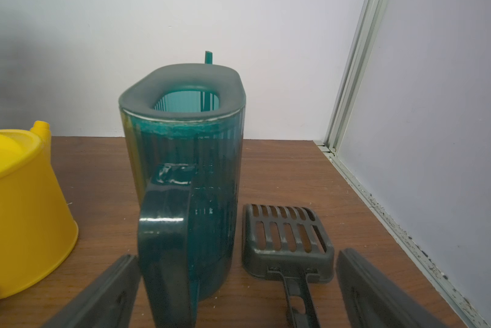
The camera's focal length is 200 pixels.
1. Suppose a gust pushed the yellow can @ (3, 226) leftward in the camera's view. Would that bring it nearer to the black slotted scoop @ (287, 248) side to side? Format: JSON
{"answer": "no"}
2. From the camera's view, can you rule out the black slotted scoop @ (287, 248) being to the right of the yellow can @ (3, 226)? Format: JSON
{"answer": "no"}
